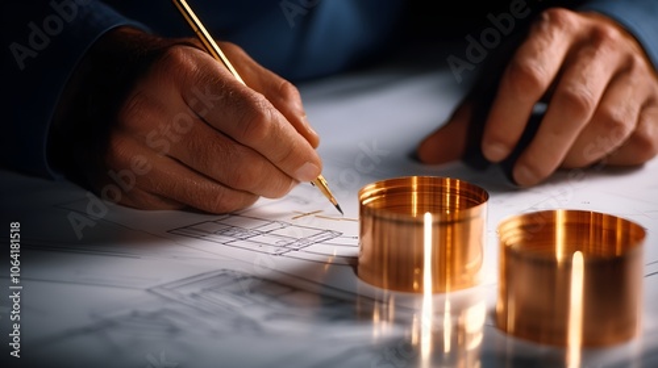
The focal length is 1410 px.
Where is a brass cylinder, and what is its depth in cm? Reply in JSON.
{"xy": [570, 277], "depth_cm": 50.6}
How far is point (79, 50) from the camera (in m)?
0.671
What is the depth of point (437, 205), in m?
0.596
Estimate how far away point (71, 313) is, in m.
0.541
